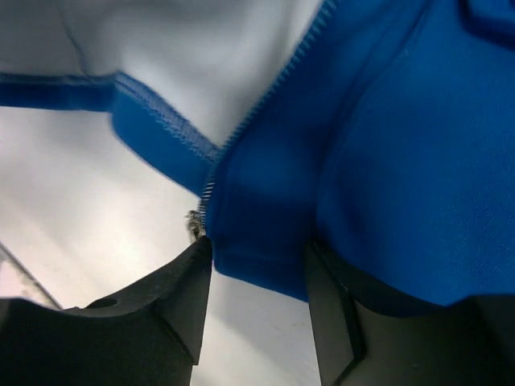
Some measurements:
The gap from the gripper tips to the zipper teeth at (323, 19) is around ten centimetres.
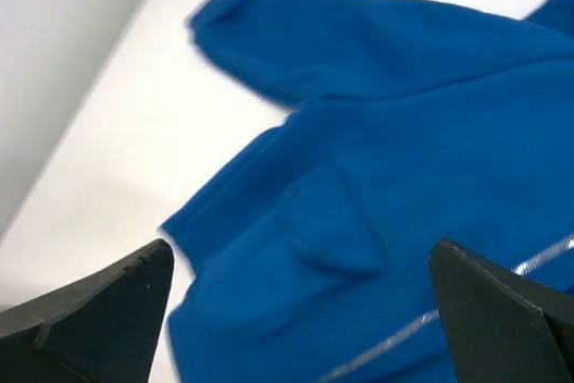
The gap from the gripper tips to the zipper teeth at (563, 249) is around twenty-seven centimetres.
